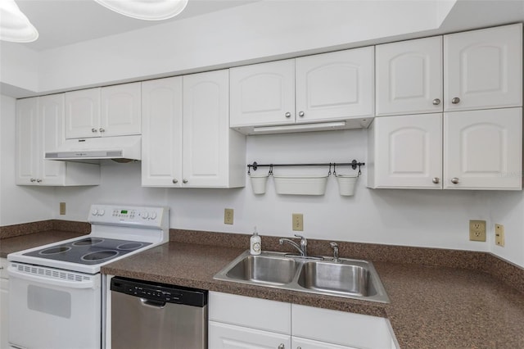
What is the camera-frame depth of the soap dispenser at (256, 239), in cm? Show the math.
Edge pixels: (255, 226), (255, 255)
Real span parallel to the image plane ≈ 19.4 cm
Span in pixels = 255 − 226 = 29 px
Focal length ≈ 250 px
Distance = focal length × real span / span in pixels = 250 × 19.4 / 29 = 167.2 cm
